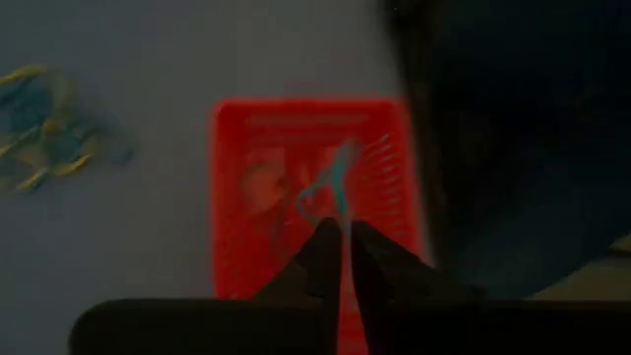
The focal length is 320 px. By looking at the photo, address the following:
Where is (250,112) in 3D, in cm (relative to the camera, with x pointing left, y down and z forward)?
(4.0, -4.0, 18.9)

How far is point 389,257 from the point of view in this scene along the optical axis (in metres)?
0.08

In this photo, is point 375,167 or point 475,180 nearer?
point 375,167

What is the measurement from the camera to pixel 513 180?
0.27 meters

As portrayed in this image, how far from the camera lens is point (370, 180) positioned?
0.765ft

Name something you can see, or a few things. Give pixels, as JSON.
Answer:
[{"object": "thin pink rubber band", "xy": [346, 235]}]

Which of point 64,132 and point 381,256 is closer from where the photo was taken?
point 381,256

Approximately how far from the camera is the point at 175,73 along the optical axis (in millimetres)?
235

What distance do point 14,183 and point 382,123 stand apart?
243mm

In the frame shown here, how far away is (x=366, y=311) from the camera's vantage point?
85 mm

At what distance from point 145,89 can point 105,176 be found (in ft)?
0.22

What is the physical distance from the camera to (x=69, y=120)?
21.7cm

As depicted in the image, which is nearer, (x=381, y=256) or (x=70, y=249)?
(x=381, y=256)

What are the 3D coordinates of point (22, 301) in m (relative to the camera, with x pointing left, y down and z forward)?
(0.185, 0.076, 0.198)

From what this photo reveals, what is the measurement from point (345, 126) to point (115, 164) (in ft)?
0.53

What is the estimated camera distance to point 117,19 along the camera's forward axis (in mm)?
233

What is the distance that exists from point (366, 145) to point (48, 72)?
22.9cm

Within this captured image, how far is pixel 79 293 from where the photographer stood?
0.20 metres
